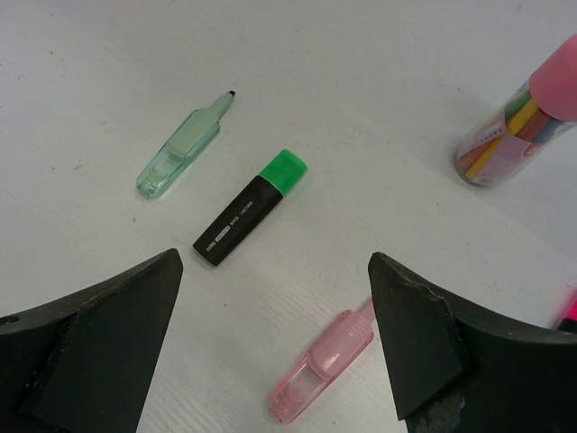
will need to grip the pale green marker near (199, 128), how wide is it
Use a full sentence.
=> The width of the pale green marker near (199, 128) is 26 mm.
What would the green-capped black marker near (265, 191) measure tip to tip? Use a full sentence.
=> The true length of the green-capped black marker near (265, 191), not its pixel size, is 105 mm.
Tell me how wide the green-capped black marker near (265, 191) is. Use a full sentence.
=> The green-capped black marker near (265, 191) is approximately 25 mm in width.
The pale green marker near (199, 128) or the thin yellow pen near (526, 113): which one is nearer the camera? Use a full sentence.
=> Looking at the pale green marker near (199, 128) and the thin yellow pen near (526, 113), the camera sits closer to the thin yellow pen.
